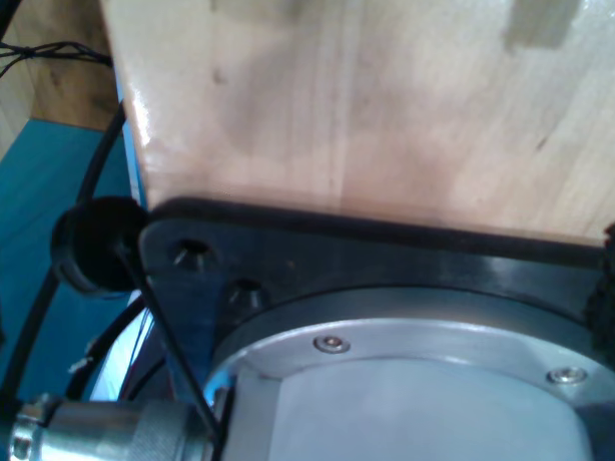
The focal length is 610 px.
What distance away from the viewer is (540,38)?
95 millimetres

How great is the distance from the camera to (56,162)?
1.21 metres

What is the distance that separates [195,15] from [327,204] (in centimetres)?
4.7

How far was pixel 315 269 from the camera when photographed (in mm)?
136

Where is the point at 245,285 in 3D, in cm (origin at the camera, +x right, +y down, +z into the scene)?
(-1.5, 1.3, 14.4)

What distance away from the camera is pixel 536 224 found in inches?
4.93

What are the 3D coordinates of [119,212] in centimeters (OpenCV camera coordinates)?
(-4.6, -0.4, 15.0)

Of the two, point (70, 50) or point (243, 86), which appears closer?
point (243, 86)

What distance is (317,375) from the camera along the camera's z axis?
14.3 cm

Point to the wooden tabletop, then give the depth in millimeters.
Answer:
(369, 86), 106 millimeters

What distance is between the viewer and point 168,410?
0.507ft

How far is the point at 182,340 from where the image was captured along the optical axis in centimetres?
16.5

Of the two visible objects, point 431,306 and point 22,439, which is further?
point 22,439

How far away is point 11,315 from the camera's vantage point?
1.01 meters

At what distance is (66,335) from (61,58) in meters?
0.51

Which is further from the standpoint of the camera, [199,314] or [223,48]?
[199,314]

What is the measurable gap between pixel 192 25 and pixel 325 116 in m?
0.03

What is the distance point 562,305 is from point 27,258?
108.7 cm
